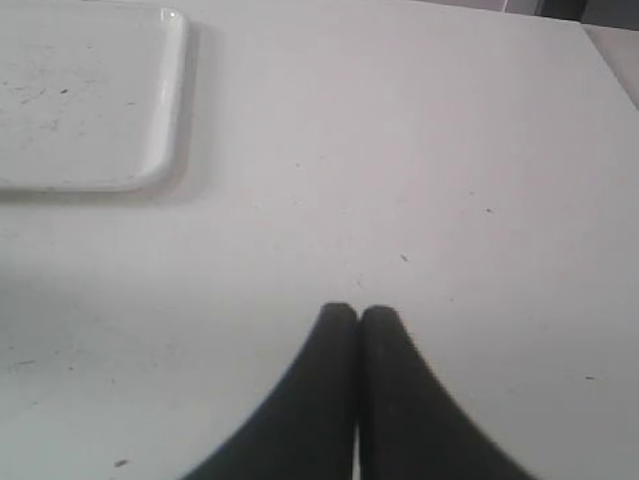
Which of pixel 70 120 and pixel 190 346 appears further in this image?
pixel 70 120

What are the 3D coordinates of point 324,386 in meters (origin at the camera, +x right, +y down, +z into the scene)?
(0.001, 0.019, 0.089)

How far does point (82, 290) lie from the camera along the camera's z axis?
34.6 centimetres

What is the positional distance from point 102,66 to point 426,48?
287 millimetres

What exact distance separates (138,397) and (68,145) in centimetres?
20.1

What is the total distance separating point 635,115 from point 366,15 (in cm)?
27.4

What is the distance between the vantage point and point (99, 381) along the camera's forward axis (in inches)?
12.14

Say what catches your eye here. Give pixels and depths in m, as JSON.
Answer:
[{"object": "tray", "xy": [173, 87], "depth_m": 0.497}]

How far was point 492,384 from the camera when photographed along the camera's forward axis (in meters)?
0.326

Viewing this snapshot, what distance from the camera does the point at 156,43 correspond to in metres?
0.553

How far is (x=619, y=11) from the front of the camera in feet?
3.421

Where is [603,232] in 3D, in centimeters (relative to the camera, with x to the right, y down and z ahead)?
(18.5, -0.5, 42.3)

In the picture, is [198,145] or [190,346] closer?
[190,346]

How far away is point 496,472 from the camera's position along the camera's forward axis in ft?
0.232

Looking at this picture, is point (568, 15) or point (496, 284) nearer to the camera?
point (496, 284)

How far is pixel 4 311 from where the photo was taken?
332 mm

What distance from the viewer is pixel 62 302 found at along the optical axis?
339 mm

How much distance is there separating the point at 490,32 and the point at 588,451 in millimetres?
467
